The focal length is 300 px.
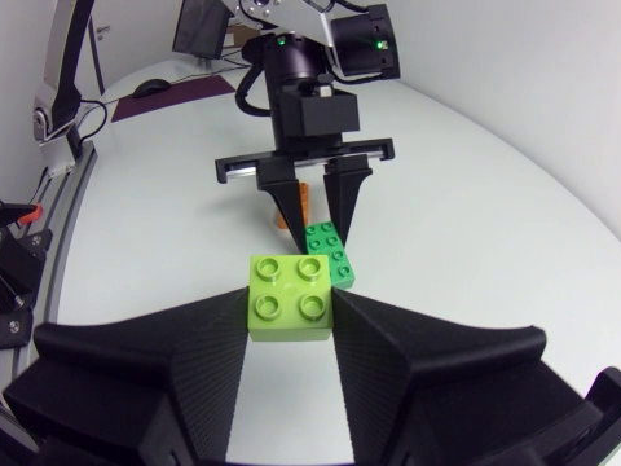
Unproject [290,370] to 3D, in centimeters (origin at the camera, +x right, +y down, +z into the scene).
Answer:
(-1.5, 11.0, 21.7)

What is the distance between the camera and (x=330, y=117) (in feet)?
0.596

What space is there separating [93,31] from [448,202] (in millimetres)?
3025

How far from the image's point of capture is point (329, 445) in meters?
0.173

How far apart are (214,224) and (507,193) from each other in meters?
0.454

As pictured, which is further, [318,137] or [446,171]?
[446,171]

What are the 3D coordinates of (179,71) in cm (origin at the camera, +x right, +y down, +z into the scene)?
(-51.2, -63.1, 95.0)

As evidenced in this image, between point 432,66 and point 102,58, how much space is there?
9.140 feet

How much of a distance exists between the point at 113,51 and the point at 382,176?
2.845 meters

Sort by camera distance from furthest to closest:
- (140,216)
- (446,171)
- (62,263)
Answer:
(446,171)
(140,216)
(62,263)

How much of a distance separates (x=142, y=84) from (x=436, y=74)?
87.6 centimetres

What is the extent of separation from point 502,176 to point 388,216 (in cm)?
28.5

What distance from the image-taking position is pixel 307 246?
0.852ft

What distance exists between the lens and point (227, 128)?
0.529m

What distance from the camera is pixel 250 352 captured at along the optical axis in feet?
0.743

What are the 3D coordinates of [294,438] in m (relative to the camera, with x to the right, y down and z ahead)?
(-0.010, 0.149, 0.176)

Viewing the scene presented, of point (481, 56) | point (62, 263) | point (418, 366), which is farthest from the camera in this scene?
point (481, 56)

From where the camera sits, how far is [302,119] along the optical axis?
17.9 cm

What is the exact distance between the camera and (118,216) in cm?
33.5

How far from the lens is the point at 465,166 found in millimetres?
464

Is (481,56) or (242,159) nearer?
(242,159)

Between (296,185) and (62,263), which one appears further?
(62,263)

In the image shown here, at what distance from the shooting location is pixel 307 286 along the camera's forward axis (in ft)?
0.389
